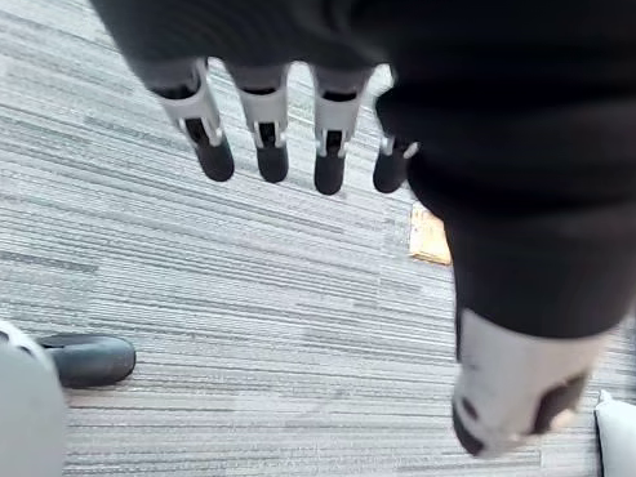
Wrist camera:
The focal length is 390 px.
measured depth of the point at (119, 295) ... 0.551m.
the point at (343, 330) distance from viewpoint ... 0.685m.
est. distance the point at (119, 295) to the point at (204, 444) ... 0.248m.
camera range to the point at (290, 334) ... 0.642m.
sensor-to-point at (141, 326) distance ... 0.552m.
